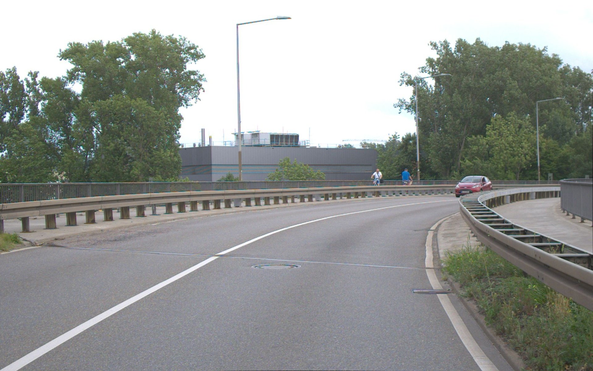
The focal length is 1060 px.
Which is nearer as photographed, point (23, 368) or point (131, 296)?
point (23, 368)

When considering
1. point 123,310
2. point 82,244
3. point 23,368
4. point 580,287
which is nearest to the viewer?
point 23,368

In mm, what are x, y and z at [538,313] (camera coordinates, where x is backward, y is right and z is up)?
(-9615, 2219, -1185)

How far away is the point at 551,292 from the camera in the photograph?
9.98 meters

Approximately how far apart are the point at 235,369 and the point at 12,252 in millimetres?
10450

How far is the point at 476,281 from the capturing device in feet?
42.2

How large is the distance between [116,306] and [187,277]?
126 inches

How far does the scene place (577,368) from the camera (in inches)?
288

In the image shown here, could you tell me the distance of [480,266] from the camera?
13230mm

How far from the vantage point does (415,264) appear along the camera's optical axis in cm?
1714

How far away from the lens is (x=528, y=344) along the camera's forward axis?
8.58m

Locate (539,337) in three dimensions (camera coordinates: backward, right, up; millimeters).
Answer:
(-8262, 1915, -1208)

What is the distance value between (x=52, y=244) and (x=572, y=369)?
1405cm

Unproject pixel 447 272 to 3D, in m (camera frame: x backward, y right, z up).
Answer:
(-15.82, 2.28, -1.35)

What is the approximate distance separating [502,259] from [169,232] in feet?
38.1

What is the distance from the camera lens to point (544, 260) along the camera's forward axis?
9.72 meters

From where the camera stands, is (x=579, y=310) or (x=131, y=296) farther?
(x=131, y=296)

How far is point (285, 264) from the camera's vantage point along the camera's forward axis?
17.0 metres

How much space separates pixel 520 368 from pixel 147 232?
53.6 ft

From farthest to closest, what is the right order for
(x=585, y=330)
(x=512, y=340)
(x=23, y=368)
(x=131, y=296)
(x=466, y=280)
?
(x=466, y=280) > (x=131, y=296) > (x=512, y=340) > (x=23, y=368) > (x=585, y=330)

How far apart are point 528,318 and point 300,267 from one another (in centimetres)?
708

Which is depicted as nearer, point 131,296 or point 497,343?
point 497,343

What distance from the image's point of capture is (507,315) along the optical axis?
10002mm
